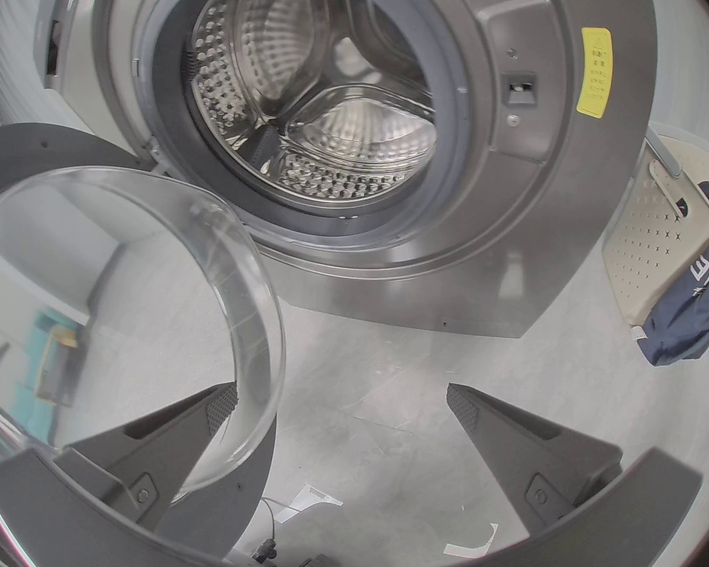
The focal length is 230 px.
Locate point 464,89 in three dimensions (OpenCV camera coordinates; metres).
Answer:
(0.068, -0.114, 0.100)

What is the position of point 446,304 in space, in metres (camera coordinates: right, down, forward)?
(0.146, 0.034, 0.350)

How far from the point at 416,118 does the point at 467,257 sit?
31.2cm

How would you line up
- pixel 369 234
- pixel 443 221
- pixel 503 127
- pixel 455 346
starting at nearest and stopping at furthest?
pixel 503 127 → pixel 443 221 → pixel 369 234 → pixel 455 346

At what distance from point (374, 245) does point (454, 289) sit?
133 mm

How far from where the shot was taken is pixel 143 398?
28.32 inches

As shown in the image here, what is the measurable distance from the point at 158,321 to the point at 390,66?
1419mm

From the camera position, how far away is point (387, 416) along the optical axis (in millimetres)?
445

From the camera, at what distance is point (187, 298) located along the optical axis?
940 mm

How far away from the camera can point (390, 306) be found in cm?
41.9

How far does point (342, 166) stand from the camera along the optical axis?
17.62 inches

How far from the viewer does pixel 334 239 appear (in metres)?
0.287

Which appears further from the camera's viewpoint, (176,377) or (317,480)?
(176,377)

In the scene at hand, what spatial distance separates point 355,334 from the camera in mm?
566

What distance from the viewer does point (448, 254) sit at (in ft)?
0.791

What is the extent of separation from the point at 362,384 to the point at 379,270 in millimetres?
311

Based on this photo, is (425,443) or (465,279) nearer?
(465,279)
